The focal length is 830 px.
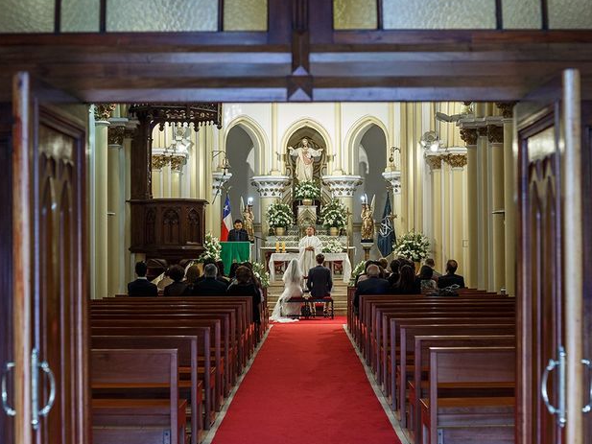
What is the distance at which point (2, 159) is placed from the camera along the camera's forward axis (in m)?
4.03

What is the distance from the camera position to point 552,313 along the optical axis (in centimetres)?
359

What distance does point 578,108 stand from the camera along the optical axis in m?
3.21

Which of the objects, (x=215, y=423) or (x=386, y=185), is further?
(x=386, y=185)

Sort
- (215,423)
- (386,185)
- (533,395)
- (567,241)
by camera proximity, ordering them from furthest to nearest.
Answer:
(386,185)
(215,423)
(533,395)
(567,241)

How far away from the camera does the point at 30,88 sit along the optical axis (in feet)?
10.6

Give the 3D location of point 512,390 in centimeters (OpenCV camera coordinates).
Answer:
(159, 124, 612)

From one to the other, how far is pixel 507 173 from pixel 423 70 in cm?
917

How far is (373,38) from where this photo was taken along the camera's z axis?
387cm

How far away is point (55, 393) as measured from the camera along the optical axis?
11.7ft

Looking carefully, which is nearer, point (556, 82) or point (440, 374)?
point (556, 82)

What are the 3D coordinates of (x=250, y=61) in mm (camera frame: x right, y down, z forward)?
(-209, -743, 3865)

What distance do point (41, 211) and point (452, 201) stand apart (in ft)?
58.1

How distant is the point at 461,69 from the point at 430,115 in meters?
19.3

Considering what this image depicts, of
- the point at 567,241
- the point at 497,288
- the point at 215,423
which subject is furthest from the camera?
the point at 497,288

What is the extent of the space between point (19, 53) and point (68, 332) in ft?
4.34

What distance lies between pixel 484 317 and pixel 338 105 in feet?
74.3

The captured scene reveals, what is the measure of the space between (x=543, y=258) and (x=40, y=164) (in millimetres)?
2254

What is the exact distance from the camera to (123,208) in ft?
47.7

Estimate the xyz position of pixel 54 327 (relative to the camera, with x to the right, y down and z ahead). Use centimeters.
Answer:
(-110, 48, 381)

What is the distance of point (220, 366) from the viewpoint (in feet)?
25.4

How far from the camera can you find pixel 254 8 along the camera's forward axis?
12.9 ft

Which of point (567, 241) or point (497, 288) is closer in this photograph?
point (567, 241)
